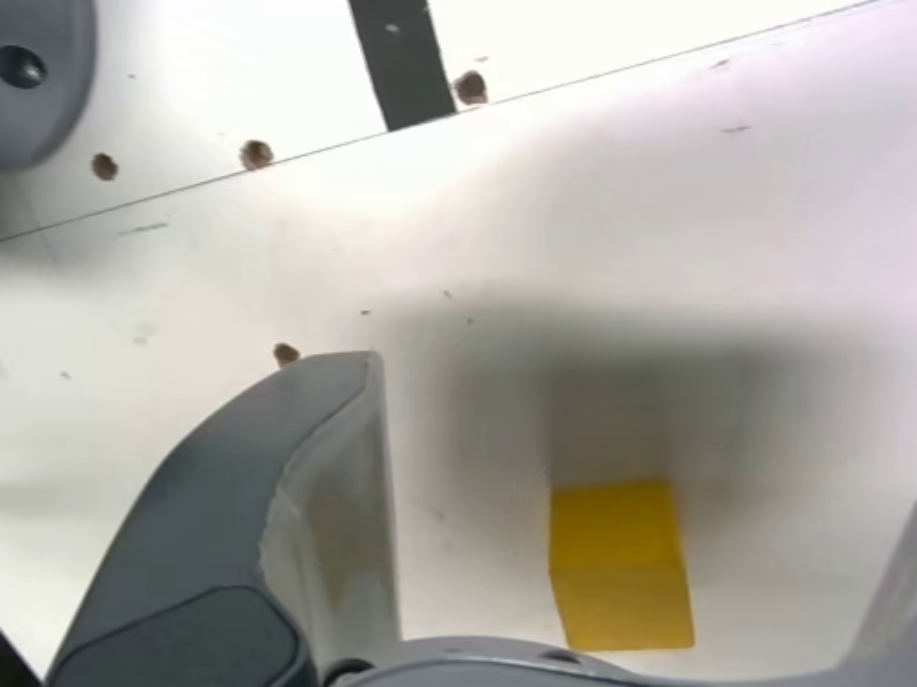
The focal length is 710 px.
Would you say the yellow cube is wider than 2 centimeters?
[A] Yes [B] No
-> A
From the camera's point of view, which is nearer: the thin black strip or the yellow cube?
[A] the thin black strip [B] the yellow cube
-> A
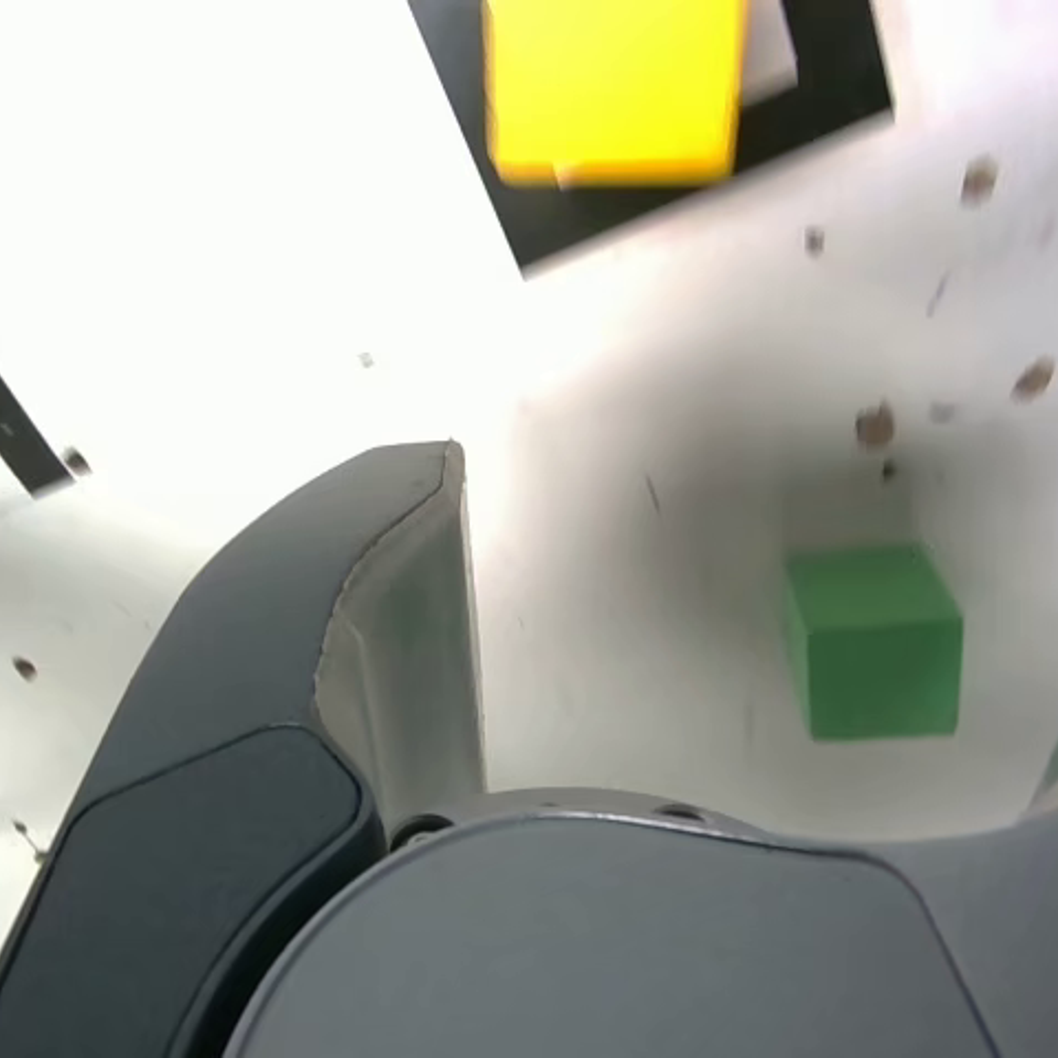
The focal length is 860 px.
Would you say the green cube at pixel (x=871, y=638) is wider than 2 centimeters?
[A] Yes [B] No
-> A
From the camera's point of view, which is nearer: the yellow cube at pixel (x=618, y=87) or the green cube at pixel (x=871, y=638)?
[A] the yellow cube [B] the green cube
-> A
